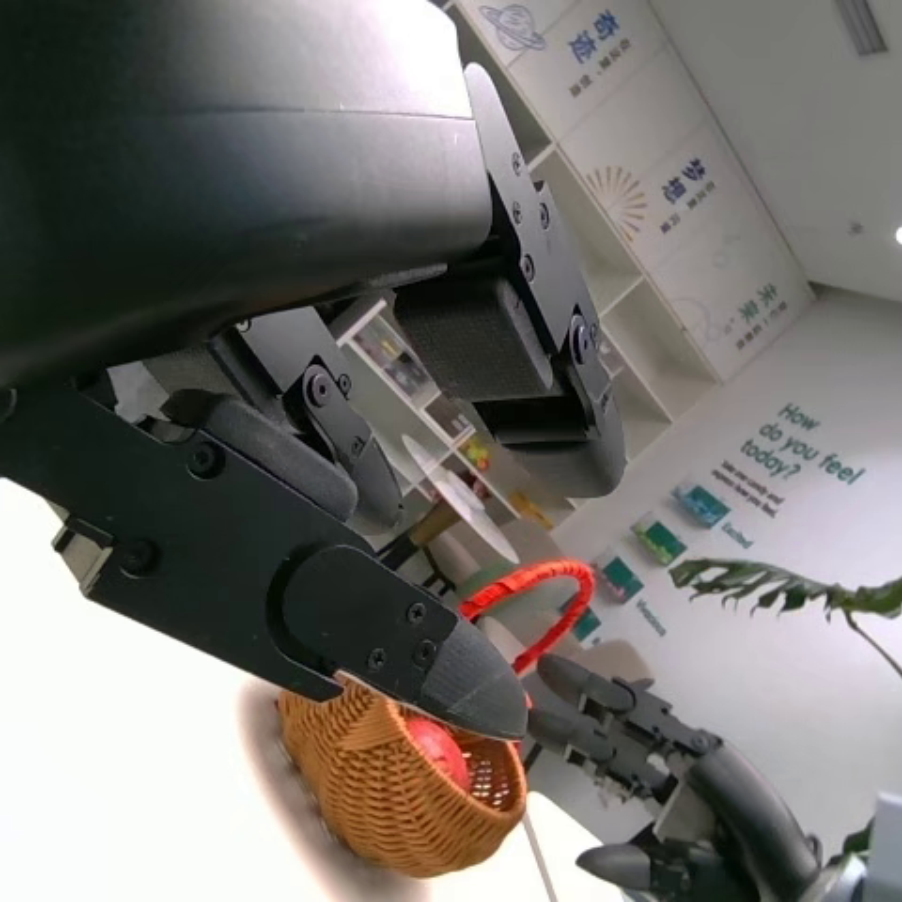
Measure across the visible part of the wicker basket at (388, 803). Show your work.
Real size ≈ 15.1 cm
Edges: (286, 743), (509, 829)
Size in the image = √((509 - 286)² + (829 - 743)²) = 239 px
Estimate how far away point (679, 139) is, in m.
3.599
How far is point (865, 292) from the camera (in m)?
3.725
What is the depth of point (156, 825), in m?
0.360
